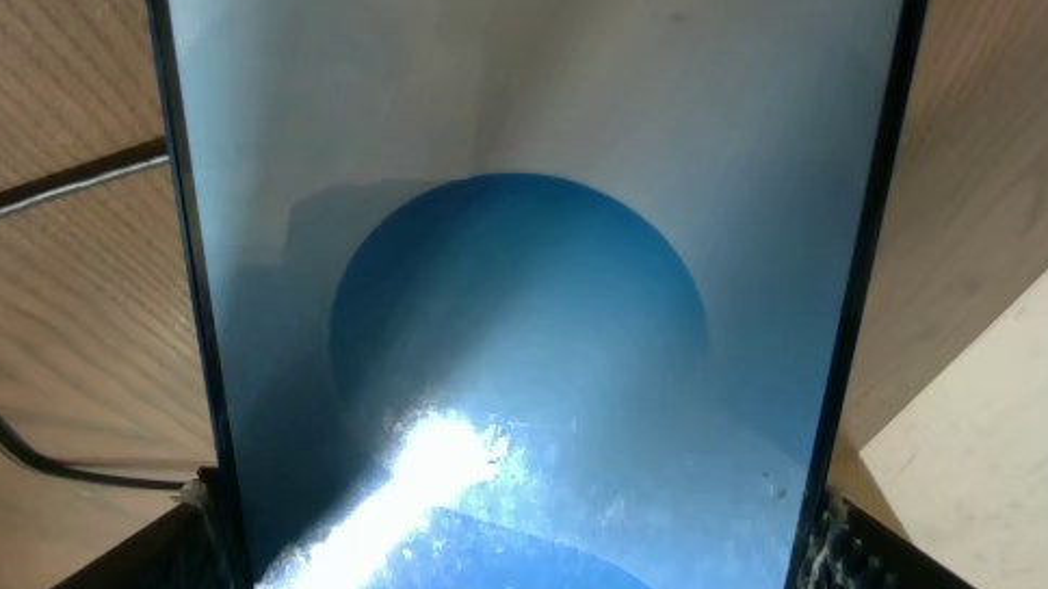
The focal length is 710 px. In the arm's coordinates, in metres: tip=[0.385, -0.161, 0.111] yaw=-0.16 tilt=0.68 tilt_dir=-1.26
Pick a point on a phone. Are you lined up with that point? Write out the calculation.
Phone: pixel (535, 105)
Going straight down, the gripper lands at: (518, 535)
Error right in the picture ≈ 0.014 m
Error up in the picture ≈ 0.045 m
Picture right, in the arm's axes = (cos(yaw), sin(yaw)) = (cos(-0.16), sin(-0.16)) = (0.987, -0.159)
Picture up, in the arm's axes = (-sin(yaw), cos(yaw)) = (0.159, 0.987)
Move = error right × picture right + error up × picture up = 0.014 × (0.987, -0.159) + 0.045 × (0.159, 0.987) = (0.021, 0.042) m
New position = tip + move = (0.385, -0.161) + (0.021, 0.042) = (0.406, -0.119) m
Length of the move = √(0.021² + 0.042²) = 0.047 m
Lined up (within 0.02 m)? 0.047 ≥ 0.02, so no
